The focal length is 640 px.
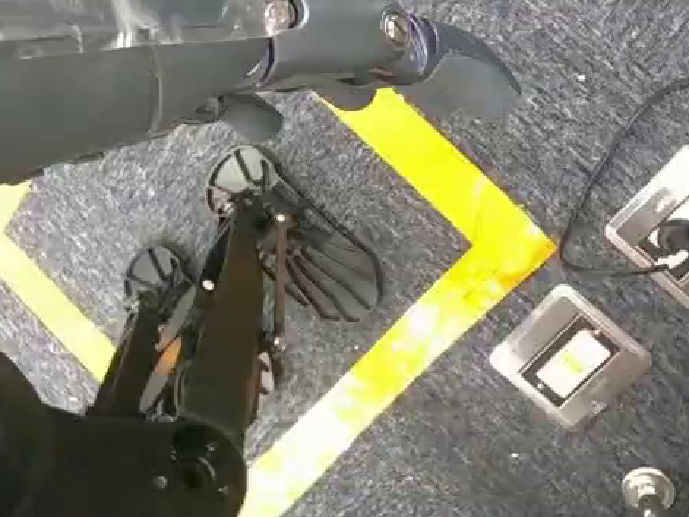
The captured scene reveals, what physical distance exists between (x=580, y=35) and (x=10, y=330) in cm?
77.2

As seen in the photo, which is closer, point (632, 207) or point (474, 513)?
point (632, 207)

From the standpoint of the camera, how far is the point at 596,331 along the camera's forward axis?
22.79 inches

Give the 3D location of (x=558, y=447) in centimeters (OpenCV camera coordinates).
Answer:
(20.7, 18.3, 61.6)

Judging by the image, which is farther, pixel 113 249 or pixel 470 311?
pixel 113 249

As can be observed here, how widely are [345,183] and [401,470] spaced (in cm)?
31.1

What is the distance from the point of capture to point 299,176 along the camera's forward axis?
2.141 feet

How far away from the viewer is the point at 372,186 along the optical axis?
0.629m

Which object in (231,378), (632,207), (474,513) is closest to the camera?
(231,378)

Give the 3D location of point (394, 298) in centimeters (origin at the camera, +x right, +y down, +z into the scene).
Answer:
(5.1, 4.0, 64.6)

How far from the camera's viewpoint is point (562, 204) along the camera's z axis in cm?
56.7

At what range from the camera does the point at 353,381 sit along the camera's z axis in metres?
0.683

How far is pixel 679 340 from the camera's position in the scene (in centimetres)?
55.4

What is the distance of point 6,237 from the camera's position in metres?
0.820

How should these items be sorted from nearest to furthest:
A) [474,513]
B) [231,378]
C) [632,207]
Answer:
[231,378]
[632,207]
[474,513]

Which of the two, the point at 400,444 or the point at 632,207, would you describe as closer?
the point at 632,207

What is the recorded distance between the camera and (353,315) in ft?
2.165

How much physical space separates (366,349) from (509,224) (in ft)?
0.652

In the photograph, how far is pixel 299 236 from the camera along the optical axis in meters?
0.654

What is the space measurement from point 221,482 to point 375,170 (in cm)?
36.3

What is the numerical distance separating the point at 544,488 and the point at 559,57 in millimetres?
410

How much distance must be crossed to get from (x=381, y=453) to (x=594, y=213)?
0.335 metres

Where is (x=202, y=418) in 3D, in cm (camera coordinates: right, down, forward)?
(-7.9, 8.9, 36.1)
